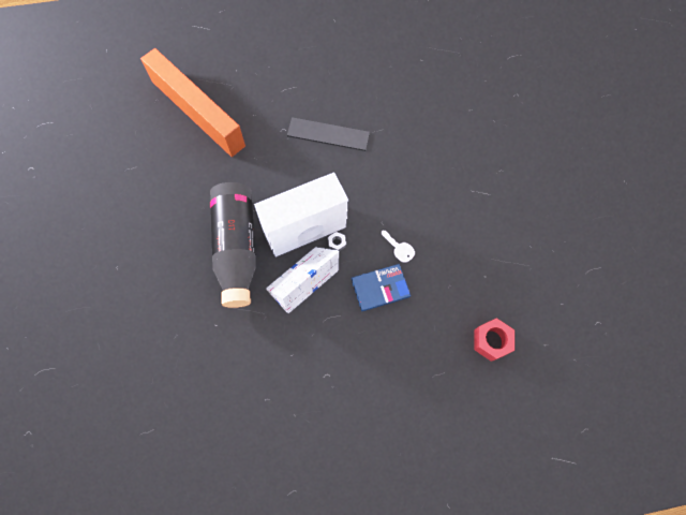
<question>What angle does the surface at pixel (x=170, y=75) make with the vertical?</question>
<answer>89 degrees</answer>
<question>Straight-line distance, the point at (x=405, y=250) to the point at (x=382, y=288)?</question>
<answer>56 mm</answer>
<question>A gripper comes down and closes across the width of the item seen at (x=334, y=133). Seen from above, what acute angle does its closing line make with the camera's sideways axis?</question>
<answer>82 degrees</answer>
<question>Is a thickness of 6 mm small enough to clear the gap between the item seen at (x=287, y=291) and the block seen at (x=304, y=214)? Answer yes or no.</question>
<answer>yes</answer>
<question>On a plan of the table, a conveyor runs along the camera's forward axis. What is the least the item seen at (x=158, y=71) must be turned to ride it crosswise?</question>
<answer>45 degrees</answer>
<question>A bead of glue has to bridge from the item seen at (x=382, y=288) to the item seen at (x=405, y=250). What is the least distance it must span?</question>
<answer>6 mm</answer>
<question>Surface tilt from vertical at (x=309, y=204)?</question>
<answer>90 degrees</answer>
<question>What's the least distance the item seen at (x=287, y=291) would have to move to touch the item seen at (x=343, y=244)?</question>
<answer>11 mm</answer>
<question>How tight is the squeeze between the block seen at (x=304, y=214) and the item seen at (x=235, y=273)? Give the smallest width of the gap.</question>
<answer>9 mm</answer>
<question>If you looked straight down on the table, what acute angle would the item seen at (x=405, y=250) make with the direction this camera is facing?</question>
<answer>47 degrees</answer>
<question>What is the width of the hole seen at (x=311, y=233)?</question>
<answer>33 mm</answer>
